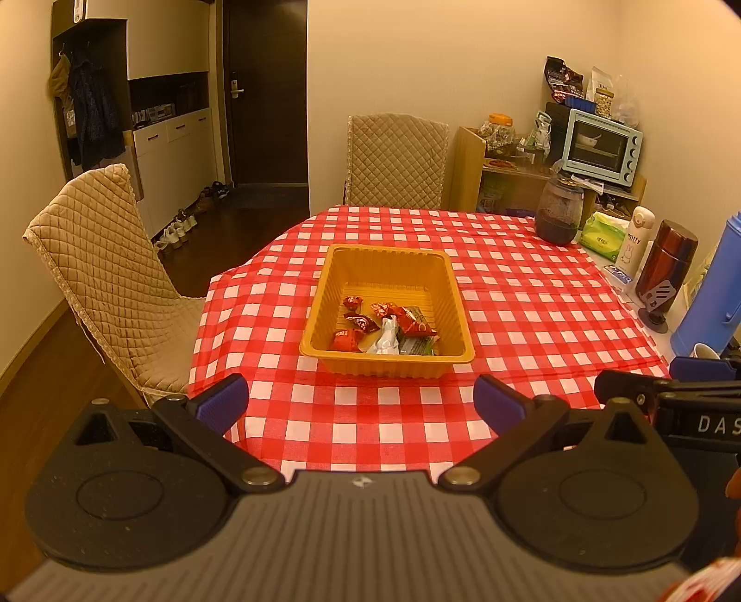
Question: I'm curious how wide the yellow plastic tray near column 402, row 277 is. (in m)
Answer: 0.216 meters

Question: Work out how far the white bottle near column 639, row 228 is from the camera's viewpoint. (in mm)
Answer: 629 millimeters

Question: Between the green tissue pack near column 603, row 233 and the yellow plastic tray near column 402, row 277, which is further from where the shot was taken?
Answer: the green tissue pack

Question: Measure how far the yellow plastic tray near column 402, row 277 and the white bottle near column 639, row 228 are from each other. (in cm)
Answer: 61.8 centimeters

